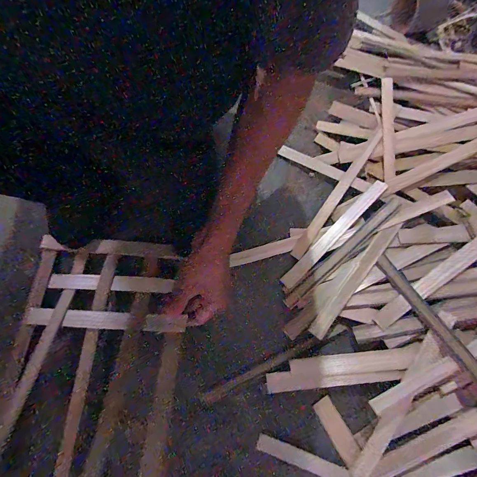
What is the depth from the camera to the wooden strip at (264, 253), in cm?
44.4
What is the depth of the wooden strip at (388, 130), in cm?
49.3
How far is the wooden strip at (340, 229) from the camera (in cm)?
45.2
